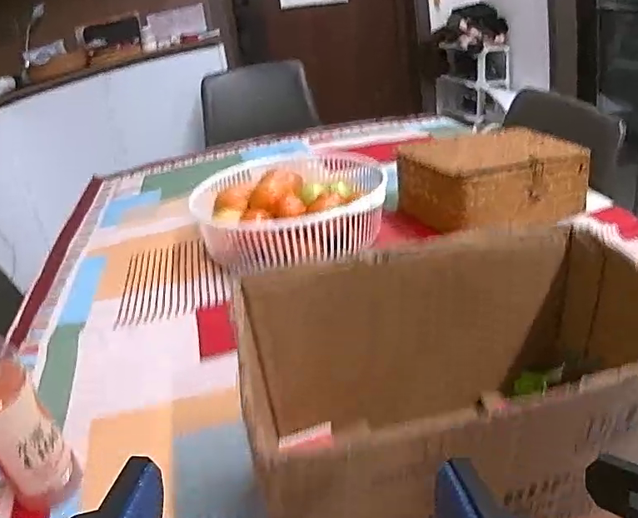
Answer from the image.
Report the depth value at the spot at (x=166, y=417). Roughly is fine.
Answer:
409 mm
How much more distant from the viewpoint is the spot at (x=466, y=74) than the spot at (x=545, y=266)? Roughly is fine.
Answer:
1863 mm
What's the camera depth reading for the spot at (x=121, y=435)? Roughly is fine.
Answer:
393 mm
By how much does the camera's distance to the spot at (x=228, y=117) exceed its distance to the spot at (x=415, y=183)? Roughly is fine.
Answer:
1007 mm
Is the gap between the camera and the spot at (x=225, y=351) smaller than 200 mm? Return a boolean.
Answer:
false
